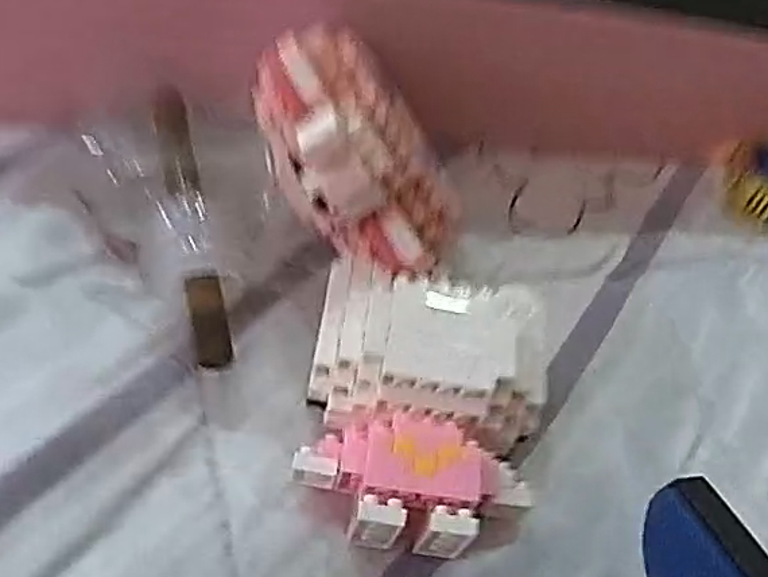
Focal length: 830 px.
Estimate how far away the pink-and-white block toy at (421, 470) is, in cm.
13.8
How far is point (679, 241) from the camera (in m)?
0.201
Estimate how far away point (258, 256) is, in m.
0.180
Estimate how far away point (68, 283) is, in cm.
16.8
